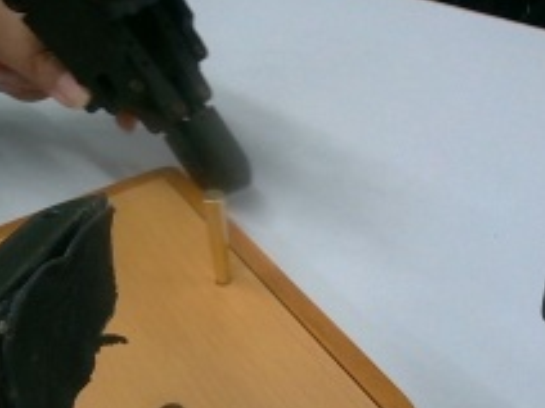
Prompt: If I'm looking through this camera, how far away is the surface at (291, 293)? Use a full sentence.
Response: From the viewpoint of this photo, the surface at (291, 293) is 21.9cm away.

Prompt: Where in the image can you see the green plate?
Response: There isn't a green plate in this view.

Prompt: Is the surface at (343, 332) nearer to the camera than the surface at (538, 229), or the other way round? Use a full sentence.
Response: Between the surface at (343, 332) and the surface at (538, 229), the nearer to the camera turns out to be the surface at (343, 332).

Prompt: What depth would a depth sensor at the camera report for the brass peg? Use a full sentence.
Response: In this image, the depth of the brass peg is roughly 22.1cm.

